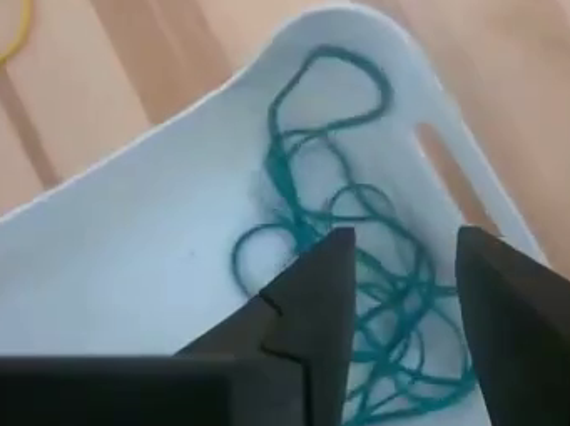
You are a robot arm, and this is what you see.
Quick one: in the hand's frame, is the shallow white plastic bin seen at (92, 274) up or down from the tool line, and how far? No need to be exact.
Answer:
It's 5 cm down in the gripper's frame.
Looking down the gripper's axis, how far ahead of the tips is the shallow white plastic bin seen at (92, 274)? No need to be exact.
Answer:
Estimated 7 cm.
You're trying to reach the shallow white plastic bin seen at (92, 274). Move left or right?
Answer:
Looks like left.
